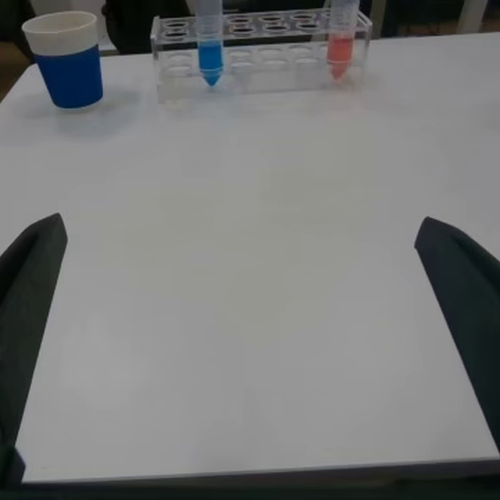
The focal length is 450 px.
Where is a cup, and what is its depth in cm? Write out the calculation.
Pixel: (77, 77)
Opposite edges: (36, 63), (99, 58)
Span in the image = sqrt((99 - 36)**2 + (63 - 58)**2) = 63 px
Real span ~ 6.5 cm
Distance = focal length * real span / span in the image = 450 * 6.5 / 63 = 46.4 cm
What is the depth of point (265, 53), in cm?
55.0
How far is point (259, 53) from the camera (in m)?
0.551
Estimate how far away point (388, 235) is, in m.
0.332
